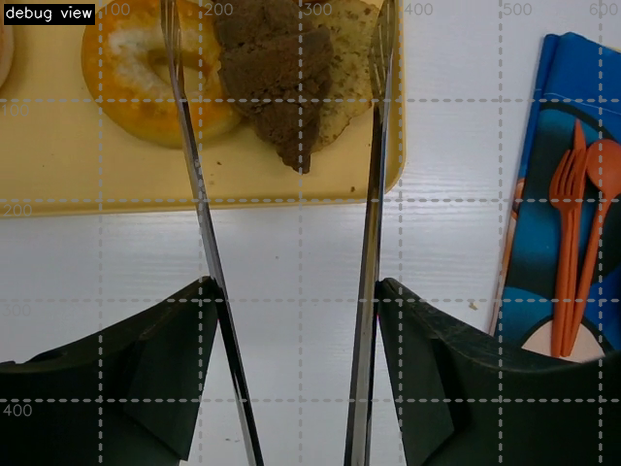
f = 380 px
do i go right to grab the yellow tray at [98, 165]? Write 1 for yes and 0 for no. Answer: 0
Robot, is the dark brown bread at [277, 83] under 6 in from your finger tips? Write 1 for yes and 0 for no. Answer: 1
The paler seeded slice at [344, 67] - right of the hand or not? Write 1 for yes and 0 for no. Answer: 1
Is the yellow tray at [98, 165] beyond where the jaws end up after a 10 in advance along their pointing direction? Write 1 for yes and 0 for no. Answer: 0
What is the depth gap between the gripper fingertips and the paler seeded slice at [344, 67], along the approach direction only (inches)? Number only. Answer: 6.0
